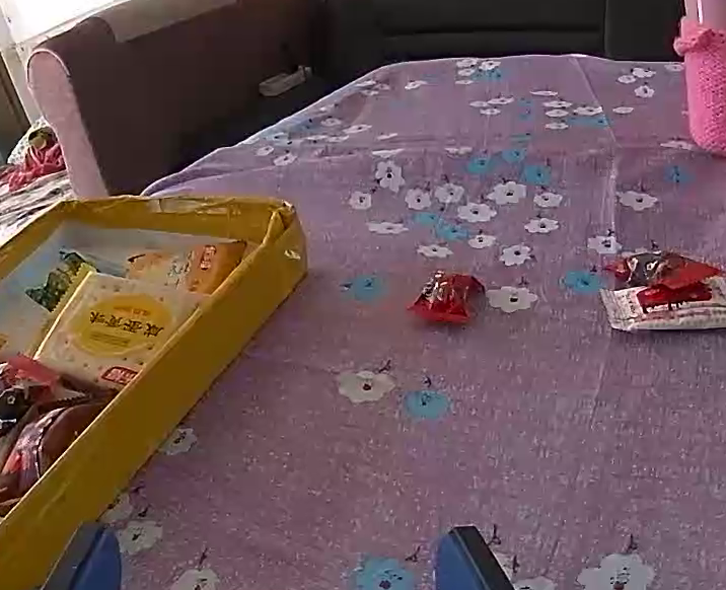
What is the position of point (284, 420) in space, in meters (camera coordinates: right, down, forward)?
(-0.036, 0.057, 0.281)

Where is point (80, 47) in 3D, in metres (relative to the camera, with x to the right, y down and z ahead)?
(-0.618, -0.588, 1.250)

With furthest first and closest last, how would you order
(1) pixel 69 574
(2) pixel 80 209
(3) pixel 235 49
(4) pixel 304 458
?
1. (3) pixel 235 49
2. (2) pixel 80 209
3. (4) pixel 304 458
4. (1) pixel 69 574

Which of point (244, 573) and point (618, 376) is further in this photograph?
point (618, 376)

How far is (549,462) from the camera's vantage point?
0.761ft

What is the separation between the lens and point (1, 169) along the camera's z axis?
2.641 m

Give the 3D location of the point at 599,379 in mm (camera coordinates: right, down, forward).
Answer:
(107, 35, 264)

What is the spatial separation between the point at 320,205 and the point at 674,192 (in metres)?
0.254

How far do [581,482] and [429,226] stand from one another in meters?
0.226

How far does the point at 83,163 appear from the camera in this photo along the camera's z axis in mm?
1405

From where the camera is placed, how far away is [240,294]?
320mm

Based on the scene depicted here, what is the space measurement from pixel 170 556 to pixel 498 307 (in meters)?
0.201

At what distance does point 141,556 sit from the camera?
0.733ft

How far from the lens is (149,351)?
299mm

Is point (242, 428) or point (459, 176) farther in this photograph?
point (459, 176)

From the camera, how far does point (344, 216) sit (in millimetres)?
444

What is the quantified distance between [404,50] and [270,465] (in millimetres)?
1553

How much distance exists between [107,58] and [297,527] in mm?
1379

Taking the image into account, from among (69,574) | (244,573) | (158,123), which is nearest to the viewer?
(69,574)

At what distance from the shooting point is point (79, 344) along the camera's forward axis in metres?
0.305

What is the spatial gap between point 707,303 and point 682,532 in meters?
0.127

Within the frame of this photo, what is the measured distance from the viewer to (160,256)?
1.284 feet

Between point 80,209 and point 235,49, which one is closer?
point 80,209
